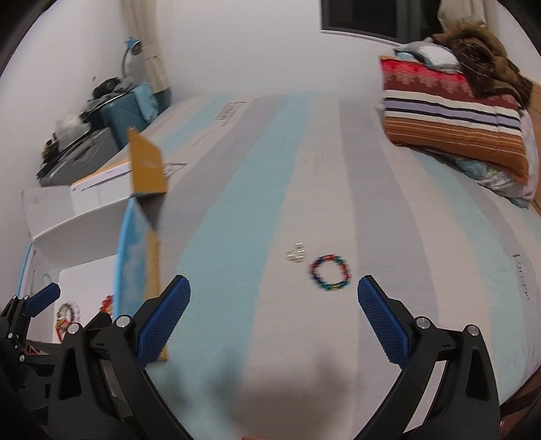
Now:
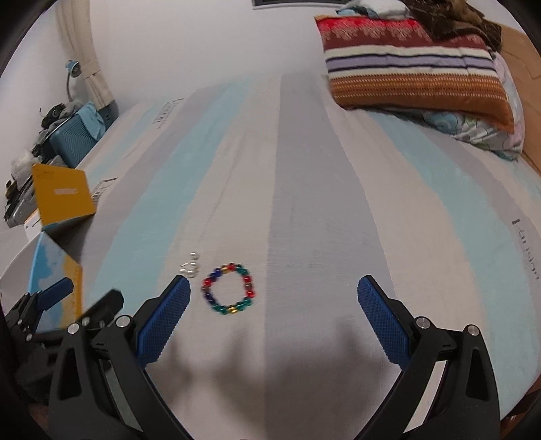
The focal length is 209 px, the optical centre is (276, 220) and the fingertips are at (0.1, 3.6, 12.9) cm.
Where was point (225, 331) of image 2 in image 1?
[330, 303]
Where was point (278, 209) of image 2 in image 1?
[359, 220]
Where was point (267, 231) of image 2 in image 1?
[354, 234]
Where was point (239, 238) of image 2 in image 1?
[334, 237]
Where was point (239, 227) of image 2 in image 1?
[333, 229]
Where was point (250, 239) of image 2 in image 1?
[342, 239]
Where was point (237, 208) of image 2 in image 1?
[327, 214]
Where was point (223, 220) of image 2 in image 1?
[318, 221]
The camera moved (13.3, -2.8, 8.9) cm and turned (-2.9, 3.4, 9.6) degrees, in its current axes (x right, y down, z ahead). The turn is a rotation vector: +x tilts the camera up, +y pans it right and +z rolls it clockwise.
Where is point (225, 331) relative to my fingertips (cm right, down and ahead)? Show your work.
Same point in image 1: (330, 303)
Lens distortion: too large to triangulate
Estimated depth ≈ 19.7 cm
Right of the camera ≈ -5.5 cm
Down from the camera ≈ 12.0 cm
From the fingertips = (right, down, depth) − fingertips = (-5.5, 12.0, 19.7) − (0.1, 3.6, 12.9) = (-5.6, 8.4, 6.8) cm
If I closed now, would that point be between the fingertips? no
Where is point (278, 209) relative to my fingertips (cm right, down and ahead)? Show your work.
Same point in image 1: (359, 220)
Lens distortion: too large to triangulate
Estimated depth ≈ 30.8 cm
Right of the camera = (x − centre x) × depth ÷ focal length = (278 − 276) × 30.8 ÷ 209 = 0.3 cm
Down from the camera = (y − centre y) × depth ÷ focal length = (209 − 220) × 30.8 ÷ 209 = -1.6 cm
From the fingertips = (right, down, depth) − fingertips = (0.3, -1.6, 30.8) − (0.1, 3.6, 12.9) = (0.2, -5.2, 17.9) cm
If I closed now, would that point be between the fingertips? no
